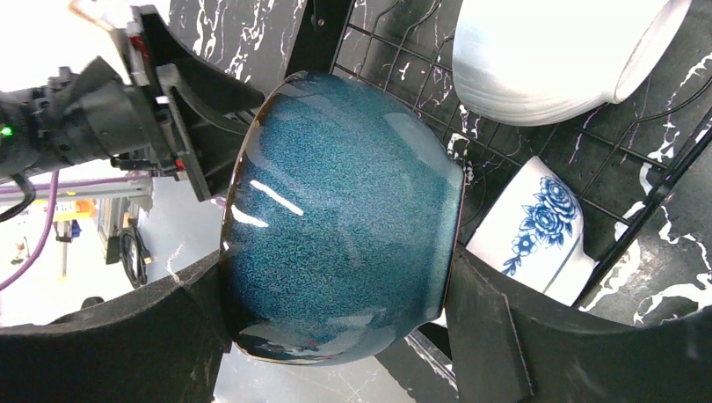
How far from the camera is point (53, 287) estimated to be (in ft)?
4.13

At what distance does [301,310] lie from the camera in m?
0.11

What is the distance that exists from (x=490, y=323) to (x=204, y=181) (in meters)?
0.24

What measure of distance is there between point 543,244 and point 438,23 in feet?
0.71

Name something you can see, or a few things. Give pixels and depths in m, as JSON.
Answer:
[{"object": "white bowl", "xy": [552, 51], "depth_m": 0.150}, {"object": "blue-white patterned bowl", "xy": [529, 228], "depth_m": 0.179}, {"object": "teal bowl", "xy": [341, 218], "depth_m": 0.110}]

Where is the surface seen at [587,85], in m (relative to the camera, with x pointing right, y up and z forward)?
(0.097, 0.048, 0.156)

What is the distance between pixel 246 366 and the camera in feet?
1.94

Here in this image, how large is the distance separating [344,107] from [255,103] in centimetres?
27.5

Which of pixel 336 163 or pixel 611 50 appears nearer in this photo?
pixel 336 163

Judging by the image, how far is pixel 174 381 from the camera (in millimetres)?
86

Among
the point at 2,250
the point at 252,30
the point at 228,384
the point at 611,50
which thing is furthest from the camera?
the point at 2,250

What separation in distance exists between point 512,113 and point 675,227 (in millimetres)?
132

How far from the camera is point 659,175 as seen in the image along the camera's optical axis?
22.4 centimetres

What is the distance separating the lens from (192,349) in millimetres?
95

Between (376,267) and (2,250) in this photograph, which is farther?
(2,250)

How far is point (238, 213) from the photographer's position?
110mm

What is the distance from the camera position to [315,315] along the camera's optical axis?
0.363ft

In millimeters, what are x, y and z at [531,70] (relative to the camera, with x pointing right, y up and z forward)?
(75, 56, 160)
